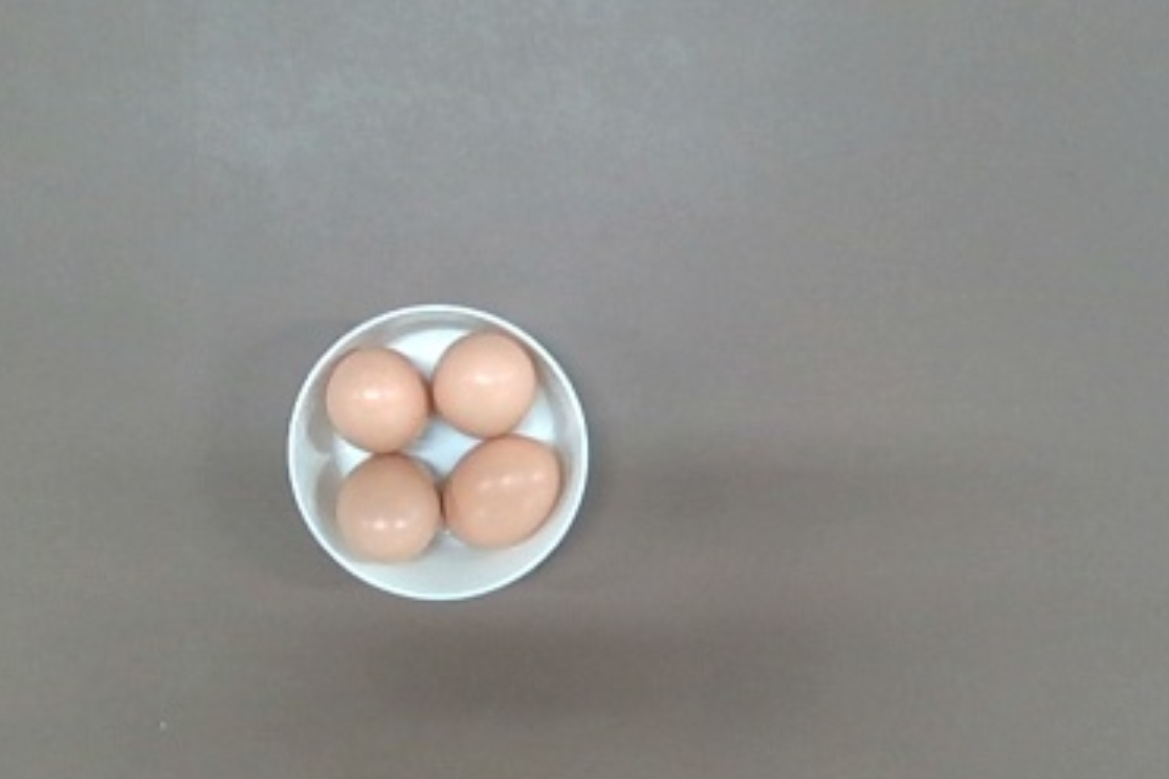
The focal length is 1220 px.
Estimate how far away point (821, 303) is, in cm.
52.3
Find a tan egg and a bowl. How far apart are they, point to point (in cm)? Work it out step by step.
Tan egg: pixel (504, 488), depth ≈ 49.1 cm
Bowl: pixel (454, 573), depth ≈ 50.3 cm
Offset across the image ≈ 4.1 cm
Depth offset = 50.3 - 49.1 = 1.2 cm
Distance = √(offset across the image² + depth offset²) = √(4.1² + 1.2²) = 4.3 cm
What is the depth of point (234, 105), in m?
0.504
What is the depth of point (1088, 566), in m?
0.546
